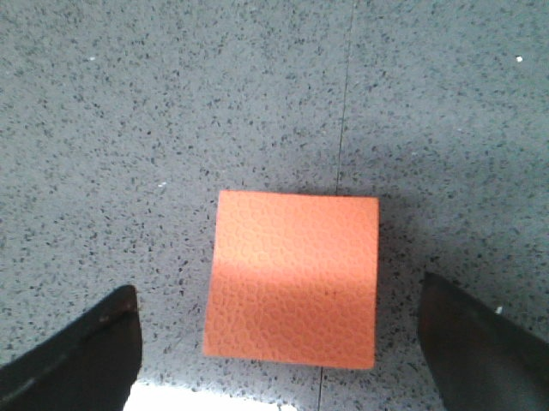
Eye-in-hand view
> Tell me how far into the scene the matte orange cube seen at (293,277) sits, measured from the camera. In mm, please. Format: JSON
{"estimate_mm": 153}
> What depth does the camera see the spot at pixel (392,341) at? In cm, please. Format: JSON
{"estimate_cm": 20.0}
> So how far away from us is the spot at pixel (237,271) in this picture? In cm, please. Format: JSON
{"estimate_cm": 15.5}
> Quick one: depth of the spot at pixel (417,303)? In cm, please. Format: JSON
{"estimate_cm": 20.3}
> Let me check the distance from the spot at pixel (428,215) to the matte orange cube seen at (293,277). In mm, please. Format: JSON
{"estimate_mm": 95}
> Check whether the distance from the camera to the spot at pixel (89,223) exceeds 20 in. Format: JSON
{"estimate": false}
